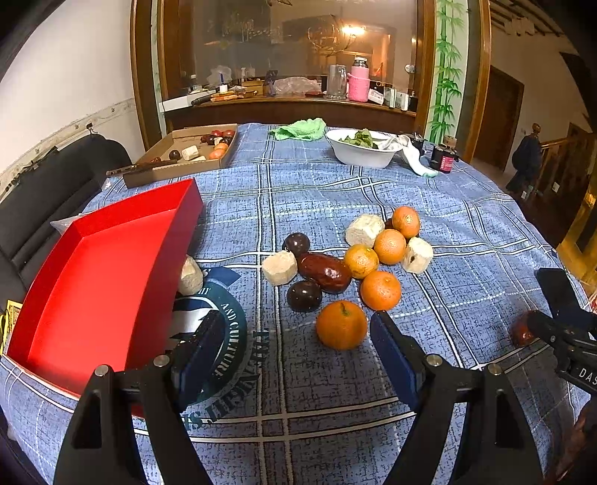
| depth to the orange seen at (341,325) | 14.4 cm |
| closest to lens, the surface at (126,303) or the surface at (354,419) | the surface at (354,419) |
| measured depth of the surface at (214,175) | 35.0 cm |
